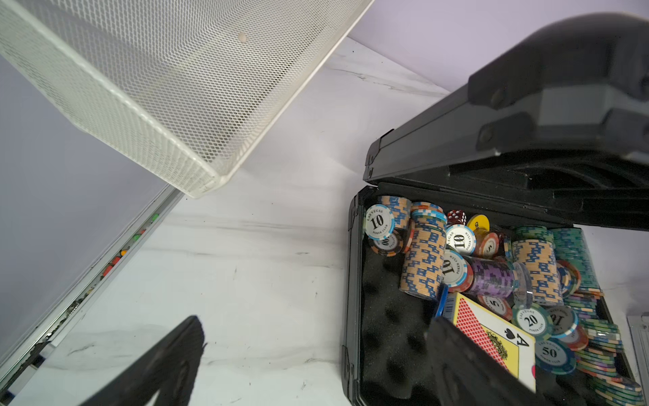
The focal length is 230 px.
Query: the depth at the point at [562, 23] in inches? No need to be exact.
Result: 4
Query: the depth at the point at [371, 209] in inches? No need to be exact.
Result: 11
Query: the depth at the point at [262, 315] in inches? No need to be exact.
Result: 10
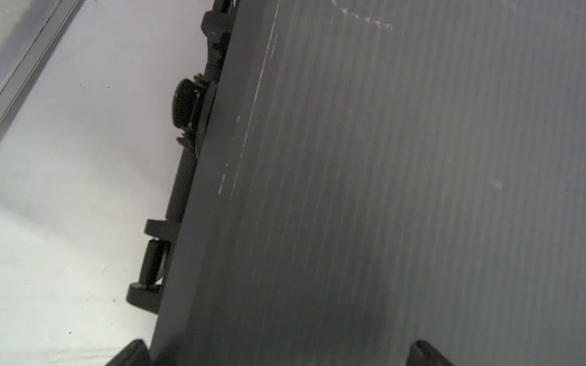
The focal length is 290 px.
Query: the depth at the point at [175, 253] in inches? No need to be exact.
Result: 4
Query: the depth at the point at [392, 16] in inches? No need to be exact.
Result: 5
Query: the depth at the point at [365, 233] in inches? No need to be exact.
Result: 4
